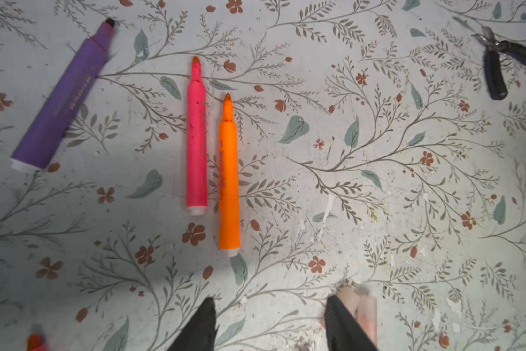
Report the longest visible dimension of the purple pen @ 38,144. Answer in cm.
Probably 12.2 centimetres.
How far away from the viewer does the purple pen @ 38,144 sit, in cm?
I'd estimate 14.3 centimetres.
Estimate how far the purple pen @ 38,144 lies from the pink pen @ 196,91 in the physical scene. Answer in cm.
approx 10.9 centimetres
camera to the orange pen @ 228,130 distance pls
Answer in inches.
Its depth is about 6.8 inches.
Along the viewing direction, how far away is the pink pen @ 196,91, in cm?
17.1 centimetres, roughly.
